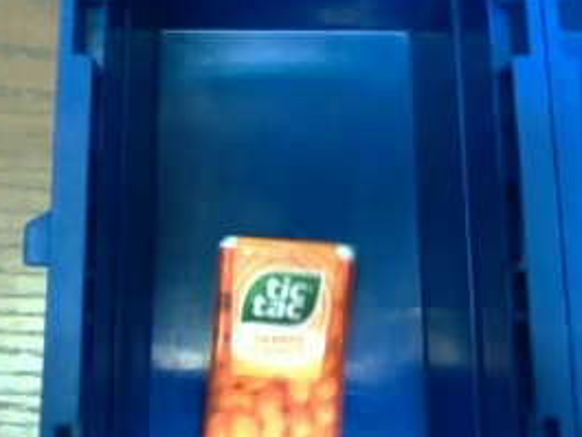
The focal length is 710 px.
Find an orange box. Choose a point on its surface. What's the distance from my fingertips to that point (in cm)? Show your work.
Where the fingertips would meet: pixel (277, 423), depth ≈ 9.6 cm
Orange box: pixel (297, 326), depth ≈ 17.5 cm
Ahead = object depth - fingertip depth = 17.5 - 9.6 = 7.9 cm
Right of the fingertips ≈ 0.5 cm
Down from the fingertips ≈ 0.5 cm
Straight-line distance = √(ahead² + right² + down²) = √(7.9² + 0.5² + 0.5²) = 7.9 cm
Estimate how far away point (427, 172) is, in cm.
21.1
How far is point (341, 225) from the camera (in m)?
0.219
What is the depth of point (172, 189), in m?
0.218
